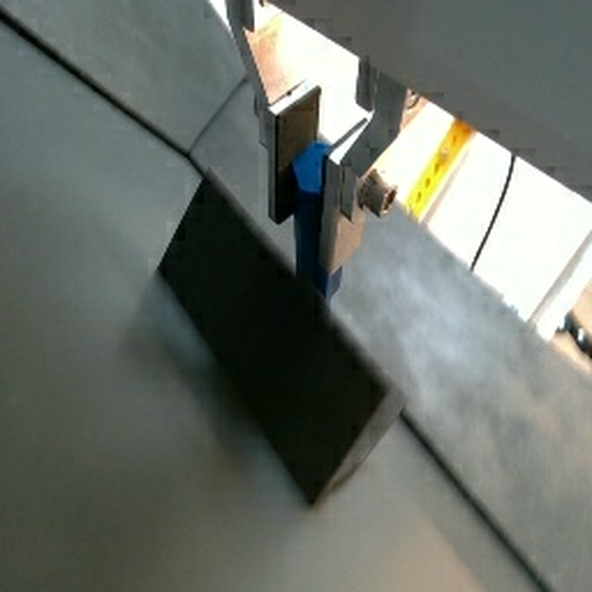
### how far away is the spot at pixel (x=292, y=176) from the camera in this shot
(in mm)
139 millimetres

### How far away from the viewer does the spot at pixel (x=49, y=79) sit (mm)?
297 millimetres

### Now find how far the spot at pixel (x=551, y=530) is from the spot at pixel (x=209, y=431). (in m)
0.329 metres

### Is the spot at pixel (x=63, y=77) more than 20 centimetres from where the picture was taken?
yes

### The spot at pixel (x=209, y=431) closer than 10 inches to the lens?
yes

